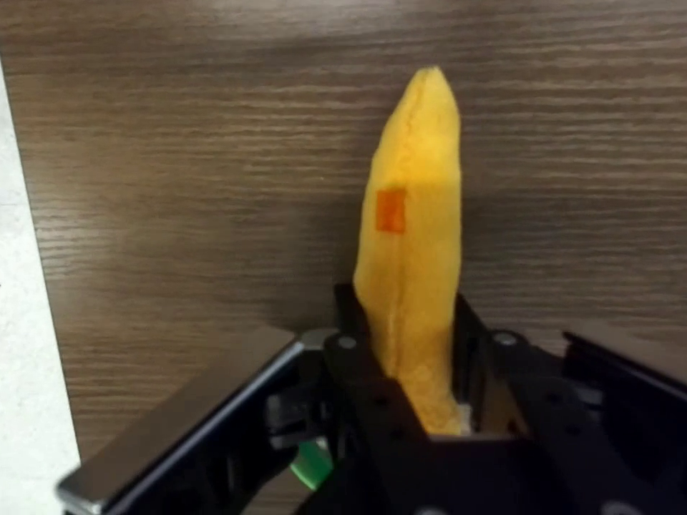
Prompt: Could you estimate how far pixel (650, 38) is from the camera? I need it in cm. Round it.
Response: 15 centimeters

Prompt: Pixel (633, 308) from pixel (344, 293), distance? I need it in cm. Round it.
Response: 9 centimeters

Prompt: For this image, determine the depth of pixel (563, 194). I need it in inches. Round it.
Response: 6 inches

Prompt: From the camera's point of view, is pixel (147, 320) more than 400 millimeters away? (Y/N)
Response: N

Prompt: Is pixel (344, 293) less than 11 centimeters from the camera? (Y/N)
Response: N

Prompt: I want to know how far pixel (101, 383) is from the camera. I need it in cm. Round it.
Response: 20 centimeters

